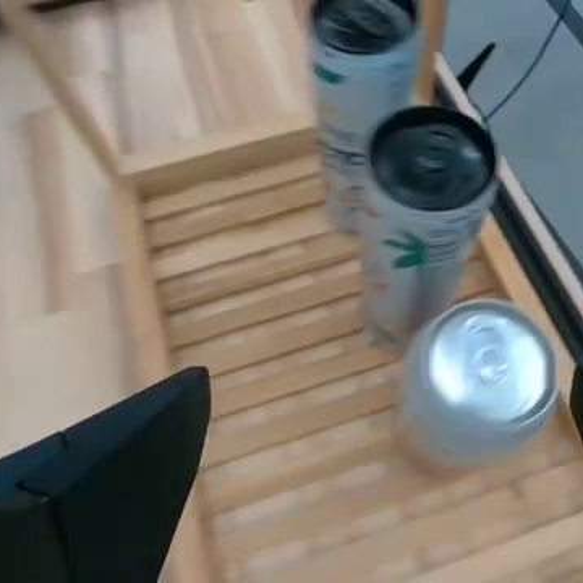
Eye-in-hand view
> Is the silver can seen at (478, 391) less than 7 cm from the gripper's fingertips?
No
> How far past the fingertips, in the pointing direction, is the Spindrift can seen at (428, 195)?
The Spindrift can seen at (428, 195): 11.8 cm.
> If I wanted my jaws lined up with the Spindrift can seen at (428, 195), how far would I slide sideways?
Close to 2.2 cm to the right.
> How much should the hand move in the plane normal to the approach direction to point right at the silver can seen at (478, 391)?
Shift 4.1 cm to the right and 5.1 cm down.
